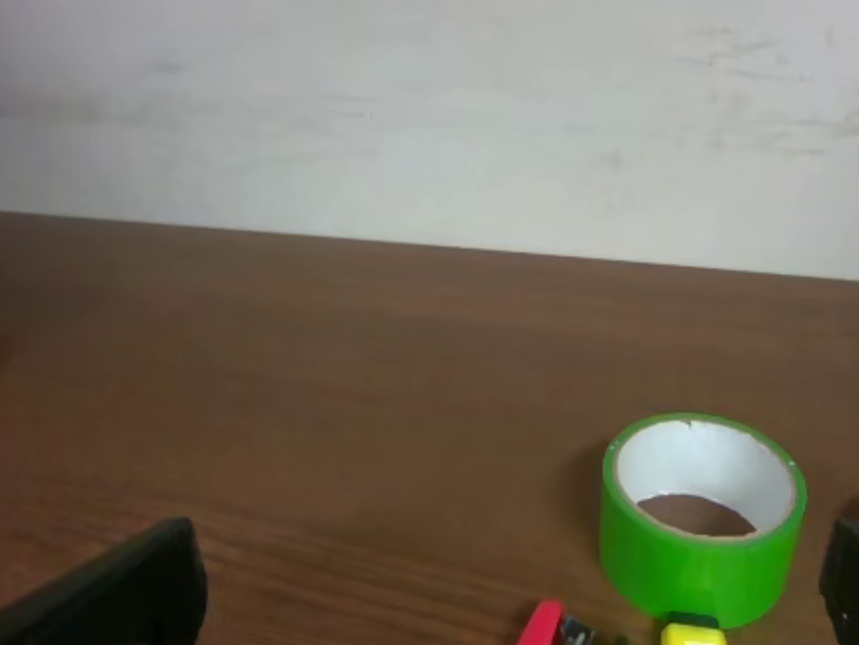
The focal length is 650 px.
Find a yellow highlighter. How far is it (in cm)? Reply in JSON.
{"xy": [687, 637], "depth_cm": 25.8}
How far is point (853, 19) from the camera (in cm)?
49.1
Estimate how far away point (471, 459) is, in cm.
37.9
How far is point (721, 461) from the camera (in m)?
0.328
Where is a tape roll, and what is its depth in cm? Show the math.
Pixel: (687, 453)
Endpoints: (688, 611), (713, 416)
Apparent span = sqrt((713 - 688)^2 + (611 - 416)^2) = 197 px
Real span: about 9.4 cm
Distance from the camera = focal length * real span / apparent span = 650 * 9.4 / 197 = 31.0 cm
